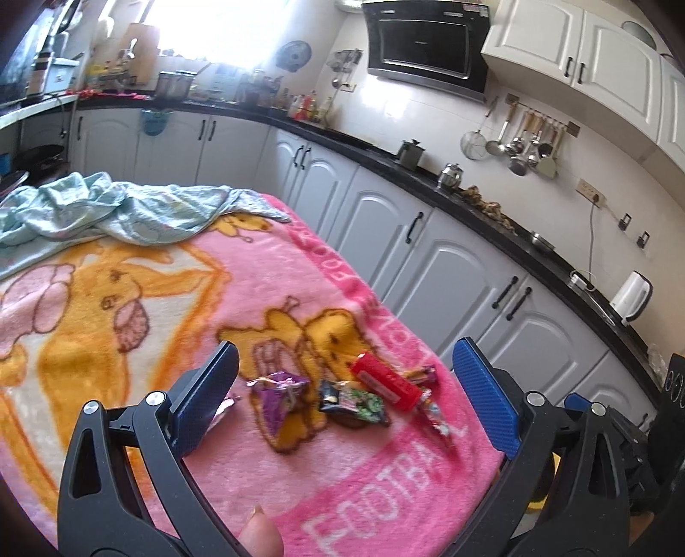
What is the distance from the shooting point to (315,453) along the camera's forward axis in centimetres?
20.7

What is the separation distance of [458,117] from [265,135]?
1.206m

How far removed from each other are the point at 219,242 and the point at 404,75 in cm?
161.5

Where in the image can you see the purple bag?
(281, 387)

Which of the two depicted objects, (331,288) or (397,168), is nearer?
(331,288)

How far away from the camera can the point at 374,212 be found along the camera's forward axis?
1.050 meters

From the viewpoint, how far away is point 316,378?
0.939ft

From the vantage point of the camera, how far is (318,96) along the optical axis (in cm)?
189.1

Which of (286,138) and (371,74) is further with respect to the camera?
(371,74)

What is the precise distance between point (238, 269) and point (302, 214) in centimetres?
102.8

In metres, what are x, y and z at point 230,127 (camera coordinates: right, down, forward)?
(-0.681, -0.884, 1.324)

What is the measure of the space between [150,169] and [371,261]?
1318 millimetres

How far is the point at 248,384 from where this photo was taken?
0.800ft

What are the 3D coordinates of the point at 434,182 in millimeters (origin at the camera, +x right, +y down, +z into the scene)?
(467, -455, 1227)

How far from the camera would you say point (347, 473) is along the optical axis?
19.8cm

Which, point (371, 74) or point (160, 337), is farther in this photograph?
point (371, 74)

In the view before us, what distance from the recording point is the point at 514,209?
110.1 centimetres

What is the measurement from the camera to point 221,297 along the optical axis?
12.91 inches

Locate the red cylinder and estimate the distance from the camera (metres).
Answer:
(385, 381), 0.289 metres

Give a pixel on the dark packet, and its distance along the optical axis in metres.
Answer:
[353, 402], 0.262 metres
